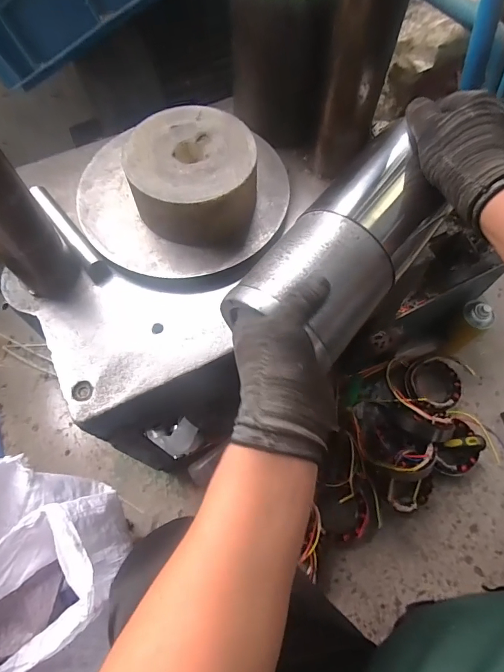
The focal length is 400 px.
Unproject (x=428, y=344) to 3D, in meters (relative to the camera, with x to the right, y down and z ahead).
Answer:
(0.388, 0.018, 0.871)

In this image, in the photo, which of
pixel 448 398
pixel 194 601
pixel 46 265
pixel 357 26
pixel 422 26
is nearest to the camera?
pixel 194 601

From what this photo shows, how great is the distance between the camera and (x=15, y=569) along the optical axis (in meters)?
0.445

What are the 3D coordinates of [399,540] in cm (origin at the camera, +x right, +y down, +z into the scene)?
(27.5, 38.1, 73.7)

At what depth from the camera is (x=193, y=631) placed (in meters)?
0.237

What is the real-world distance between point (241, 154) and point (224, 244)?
98 mm

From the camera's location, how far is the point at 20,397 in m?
0.844

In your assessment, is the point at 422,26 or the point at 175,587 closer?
the point at 175,587

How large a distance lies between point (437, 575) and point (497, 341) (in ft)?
1.629

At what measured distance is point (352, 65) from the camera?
41.1 cm

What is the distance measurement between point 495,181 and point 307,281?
17.4 centimetres

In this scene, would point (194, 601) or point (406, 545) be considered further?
point (406, 545)

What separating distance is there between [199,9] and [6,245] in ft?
1.792

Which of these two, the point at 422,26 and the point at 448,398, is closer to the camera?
the point at 422,26

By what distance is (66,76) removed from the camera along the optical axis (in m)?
0.823

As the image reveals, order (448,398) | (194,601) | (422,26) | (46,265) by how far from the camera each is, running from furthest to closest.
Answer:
(448,398), (422,26), (46,265), (194,601)

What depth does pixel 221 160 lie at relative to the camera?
429 mm

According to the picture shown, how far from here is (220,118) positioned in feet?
1.498

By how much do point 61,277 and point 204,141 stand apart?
0.225 metres

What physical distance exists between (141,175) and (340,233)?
221 mm

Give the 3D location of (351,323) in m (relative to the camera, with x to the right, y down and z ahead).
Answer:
(0.090, -0.012, 0.359)

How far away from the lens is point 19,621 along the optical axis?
1.476ft

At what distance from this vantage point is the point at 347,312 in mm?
355
